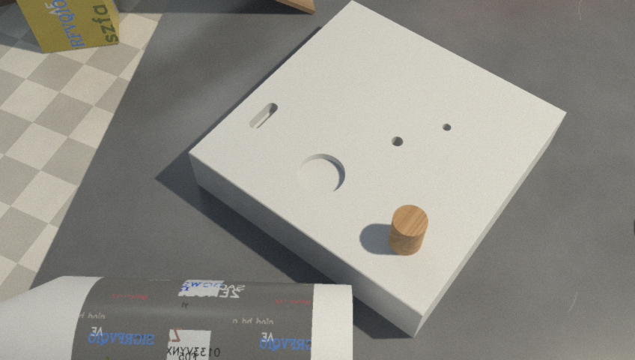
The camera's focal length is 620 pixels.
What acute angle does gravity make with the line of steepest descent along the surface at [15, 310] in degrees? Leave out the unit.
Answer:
60
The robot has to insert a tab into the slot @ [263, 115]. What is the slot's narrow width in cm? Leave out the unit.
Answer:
0.6
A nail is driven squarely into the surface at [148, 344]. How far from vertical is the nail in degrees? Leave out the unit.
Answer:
11
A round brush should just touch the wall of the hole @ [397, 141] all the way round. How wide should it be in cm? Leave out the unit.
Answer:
0.6
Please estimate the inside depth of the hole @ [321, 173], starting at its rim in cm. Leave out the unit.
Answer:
0.4
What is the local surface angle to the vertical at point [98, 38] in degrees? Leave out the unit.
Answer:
0
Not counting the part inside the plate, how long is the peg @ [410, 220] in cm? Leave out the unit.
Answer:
1.9
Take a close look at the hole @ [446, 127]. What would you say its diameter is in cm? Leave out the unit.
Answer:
0.4
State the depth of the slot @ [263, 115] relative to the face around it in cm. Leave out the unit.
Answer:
0.7
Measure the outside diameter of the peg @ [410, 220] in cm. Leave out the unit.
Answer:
1.5
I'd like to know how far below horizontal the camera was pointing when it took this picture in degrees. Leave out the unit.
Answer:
58
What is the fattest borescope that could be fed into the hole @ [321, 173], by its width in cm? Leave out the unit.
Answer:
2.3
